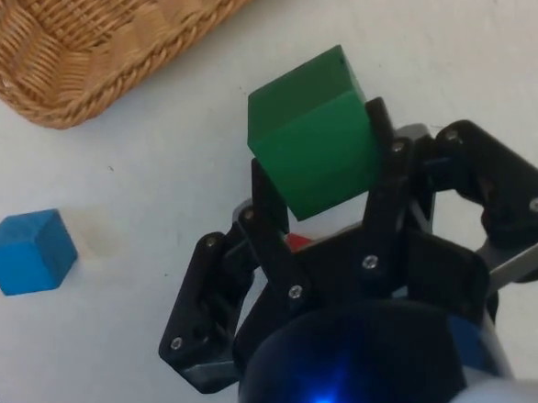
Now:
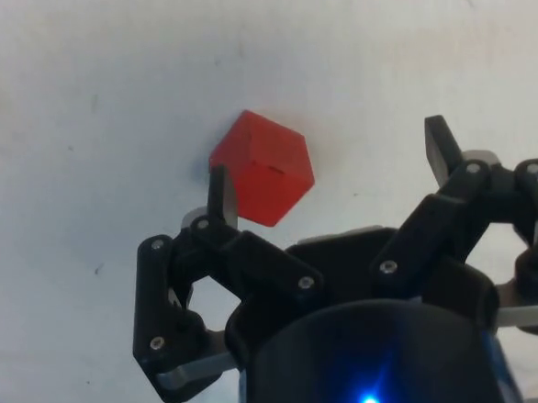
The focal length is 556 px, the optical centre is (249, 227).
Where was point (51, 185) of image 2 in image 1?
[155, 307]
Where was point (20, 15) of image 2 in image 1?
[126, 185]
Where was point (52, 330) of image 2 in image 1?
out of view
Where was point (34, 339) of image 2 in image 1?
out of view
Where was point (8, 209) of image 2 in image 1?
[126, 329]
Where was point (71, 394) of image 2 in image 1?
out of view
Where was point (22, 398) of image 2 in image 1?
out of view
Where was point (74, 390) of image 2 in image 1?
out of view
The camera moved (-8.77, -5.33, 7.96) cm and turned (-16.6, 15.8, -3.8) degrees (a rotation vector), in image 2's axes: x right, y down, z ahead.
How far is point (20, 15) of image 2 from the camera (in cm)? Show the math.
In image 1: (126, 185)
Lens distortion: small
Corrected for the turn = (126, 185) rotated by (16.6, -15.8, 3.8) degrees = (-58, -17)
Shift in x = -58 − 20 = -78 px
Pixels from centre = -58 − 249 = -307 px
Depth = (focal length × move right − pixels from centre × move ahead) / shift = (556 × (-8.77) − (-307) × 7.96) / (-78) = (-4876.12 − (-2443.72)) / (-78) = -2432.4 / (-78) = 31.2 cm
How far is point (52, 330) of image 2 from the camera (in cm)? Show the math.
In image 1: out of view, so can't triangulate
Estimated depth ≈ 54.4 cm
